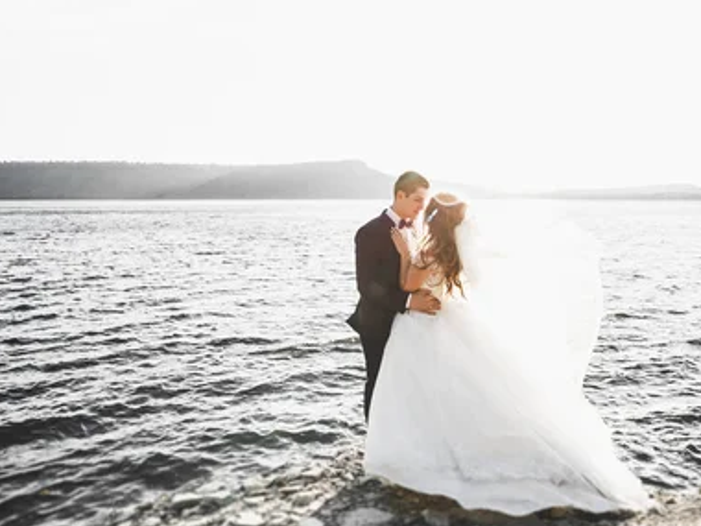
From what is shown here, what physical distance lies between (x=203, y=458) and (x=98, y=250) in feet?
134

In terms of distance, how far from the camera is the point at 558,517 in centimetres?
593

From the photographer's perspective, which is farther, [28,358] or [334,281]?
[334,281]

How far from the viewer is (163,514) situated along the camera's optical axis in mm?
7413

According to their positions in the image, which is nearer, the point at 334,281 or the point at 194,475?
the point at 194,475

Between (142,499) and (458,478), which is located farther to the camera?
(142,499)

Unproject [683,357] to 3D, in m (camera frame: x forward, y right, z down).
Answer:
(15.21, 9.08, 2.57)

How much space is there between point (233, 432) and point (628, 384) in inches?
346

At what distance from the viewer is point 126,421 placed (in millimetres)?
10923

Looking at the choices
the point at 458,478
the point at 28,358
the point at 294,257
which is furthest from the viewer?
the point at 294,257

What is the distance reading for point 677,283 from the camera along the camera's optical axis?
1150 inches

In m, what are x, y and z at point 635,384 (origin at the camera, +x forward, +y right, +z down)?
(12.92, 6.56, 2.80)

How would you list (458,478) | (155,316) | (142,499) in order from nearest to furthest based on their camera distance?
(458,478), (142,499), (155,316)

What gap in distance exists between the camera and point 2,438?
10.2 meters

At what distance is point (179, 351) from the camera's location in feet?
52.7

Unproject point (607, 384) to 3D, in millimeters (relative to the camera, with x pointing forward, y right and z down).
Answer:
(12923, 5901, 2792)

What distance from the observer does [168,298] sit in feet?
81.0

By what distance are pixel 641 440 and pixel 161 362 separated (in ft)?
36.2

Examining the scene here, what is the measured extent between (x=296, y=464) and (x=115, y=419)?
163 inches

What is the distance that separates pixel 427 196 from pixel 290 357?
9609mm

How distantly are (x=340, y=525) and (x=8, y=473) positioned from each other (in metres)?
5.46

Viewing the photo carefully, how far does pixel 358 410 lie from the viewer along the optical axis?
1129cm

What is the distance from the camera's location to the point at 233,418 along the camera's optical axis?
11.0m
